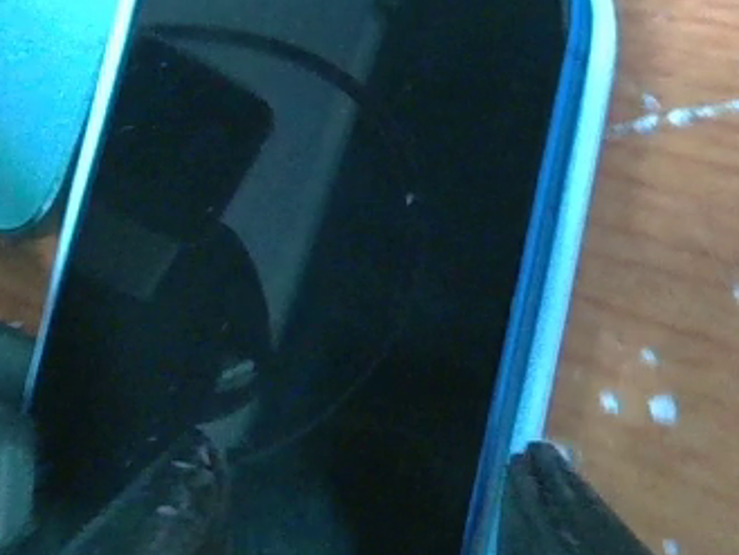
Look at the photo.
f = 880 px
Is my end effector aligned on the phone @ (320, 246) inside 30 mm?
Answer:
Yes.
Ignoring left-right and up-down, how far ahead of the fingers along the gripper's pointing direction is the phone @ (320, 246)?
Answer:
Roughly 28 mm ahead of the tips.
